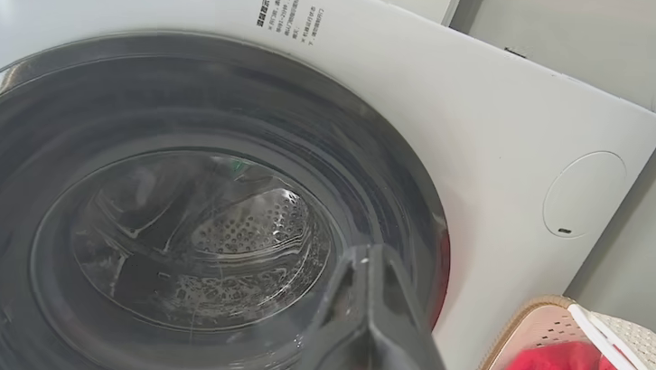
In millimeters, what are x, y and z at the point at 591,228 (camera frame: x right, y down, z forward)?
(333, 52, 526)

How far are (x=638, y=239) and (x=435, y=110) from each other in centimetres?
32.2

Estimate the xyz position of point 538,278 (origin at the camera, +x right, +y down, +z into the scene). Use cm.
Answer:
(27.4, 11.9, 54.2)

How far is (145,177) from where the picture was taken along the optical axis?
455 millimetres

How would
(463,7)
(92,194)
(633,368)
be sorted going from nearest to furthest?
(633,368)
(92,194)
(463,7)

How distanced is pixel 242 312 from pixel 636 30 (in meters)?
0.669

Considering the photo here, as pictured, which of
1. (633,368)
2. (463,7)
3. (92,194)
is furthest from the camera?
(463,7)

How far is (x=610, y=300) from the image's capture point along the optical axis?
0.528 meters

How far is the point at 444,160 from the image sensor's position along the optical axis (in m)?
0.473

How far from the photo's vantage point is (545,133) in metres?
0.478

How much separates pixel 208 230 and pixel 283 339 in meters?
0.162

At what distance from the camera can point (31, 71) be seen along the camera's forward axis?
1.217ft

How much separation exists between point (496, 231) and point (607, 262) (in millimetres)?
188

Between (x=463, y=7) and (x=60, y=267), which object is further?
(x=463, y=7)

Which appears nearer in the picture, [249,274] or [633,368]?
[633,368]

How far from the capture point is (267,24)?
414mm

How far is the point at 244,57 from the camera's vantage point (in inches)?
15.29

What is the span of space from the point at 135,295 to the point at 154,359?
3.36 inches

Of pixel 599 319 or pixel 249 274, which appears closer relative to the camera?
pixel 599 319

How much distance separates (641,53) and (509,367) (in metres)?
0.470

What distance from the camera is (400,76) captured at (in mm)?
441

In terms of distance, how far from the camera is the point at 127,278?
1.678 ft

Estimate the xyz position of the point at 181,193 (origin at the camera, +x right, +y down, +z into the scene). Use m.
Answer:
(-0.149, 0.010, 0.483)
